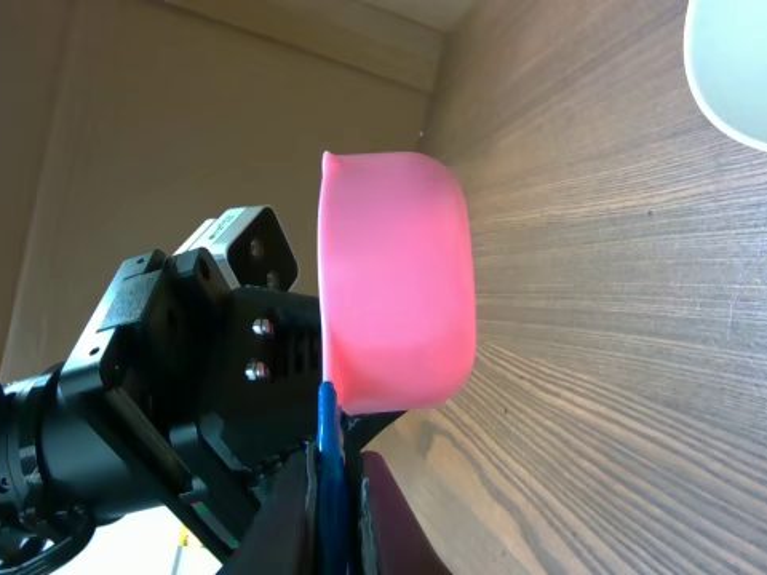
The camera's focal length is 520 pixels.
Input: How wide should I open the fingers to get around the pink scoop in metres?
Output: 0.034 m.
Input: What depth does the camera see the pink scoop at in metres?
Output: 0.115 m.
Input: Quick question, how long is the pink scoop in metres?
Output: 0.062 m.
